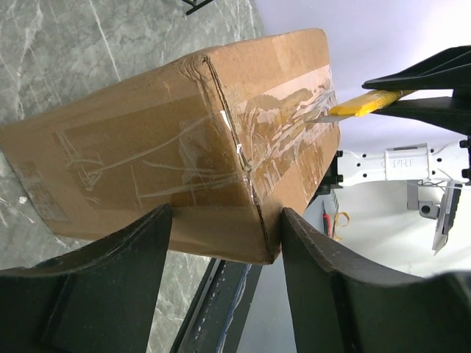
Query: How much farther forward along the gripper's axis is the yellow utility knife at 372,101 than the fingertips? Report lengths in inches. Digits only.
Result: 3.8
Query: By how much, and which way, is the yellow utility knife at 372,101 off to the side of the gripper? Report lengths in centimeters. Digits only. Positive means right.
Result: 10.5
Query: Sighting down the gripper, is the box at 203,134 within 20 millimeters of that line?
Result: No.
